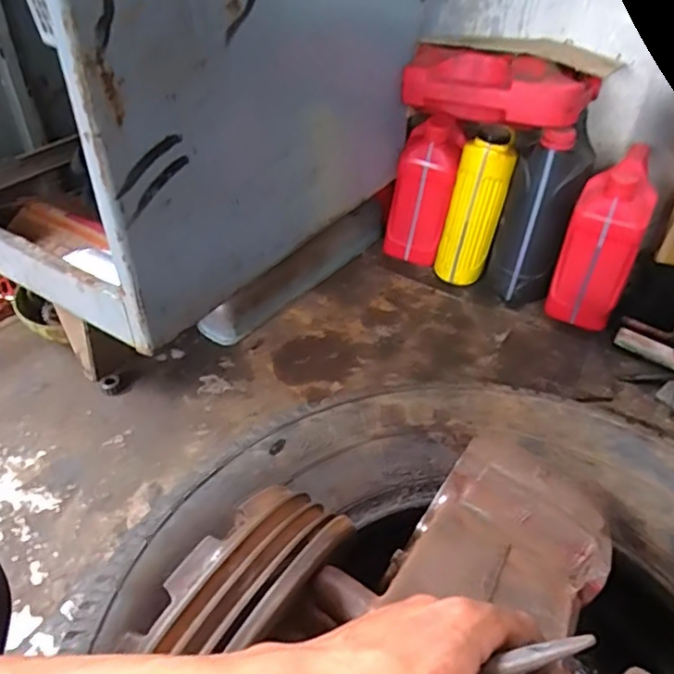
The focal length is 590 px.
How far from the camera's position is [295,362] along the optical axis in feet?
3.189

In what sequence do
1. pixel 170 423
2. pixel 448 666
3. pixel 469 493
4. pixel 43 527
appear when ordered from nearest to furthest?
pixel 448 666 < pixel 469 493 < pixel 43 527 < pixel 170 423

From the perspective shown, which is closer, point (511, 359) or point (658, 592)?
point (658, 592)

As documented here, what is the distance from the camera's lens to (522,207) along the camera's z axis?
3.319 feet

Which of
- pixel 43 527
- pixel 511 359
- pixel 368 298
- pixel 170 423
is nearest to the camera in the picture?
pixel 43 527

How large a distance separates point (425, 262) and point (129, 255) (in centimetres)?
66.8

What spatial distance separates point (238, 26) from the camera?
25.29 inches

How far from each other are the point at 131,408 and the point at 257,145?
1.407ft

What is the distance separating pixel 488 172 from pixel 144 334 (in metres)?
0.631

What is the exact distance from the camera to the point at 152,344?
71.2cm

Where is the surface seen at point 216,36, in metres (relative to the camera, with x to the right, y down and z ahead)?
(-0.125, -0.312, 0.616)

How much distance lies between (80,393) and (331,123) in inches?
21.82

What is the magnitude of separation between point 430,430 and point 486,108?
0.550 m

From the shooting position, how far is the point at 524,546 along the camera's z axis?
0.447 m

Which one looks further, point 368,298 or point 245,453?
point 368,298

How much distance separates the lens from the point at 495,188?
1.023m

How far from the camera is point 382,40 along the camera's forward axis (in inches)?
38.02

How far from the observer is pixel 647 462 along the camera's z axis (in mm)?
611

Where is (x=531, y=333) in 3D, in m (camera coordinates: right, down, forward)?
(0.344, -0.006, 1.048)

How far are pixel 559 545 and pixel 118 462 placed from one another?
1.933ft

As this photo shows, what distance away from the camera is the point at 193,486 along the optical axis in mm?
582

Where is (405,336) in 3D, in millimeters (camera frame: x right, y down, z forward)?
(119, -1, 1022)

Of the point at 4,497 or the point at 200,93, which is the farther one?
the point at 4,497
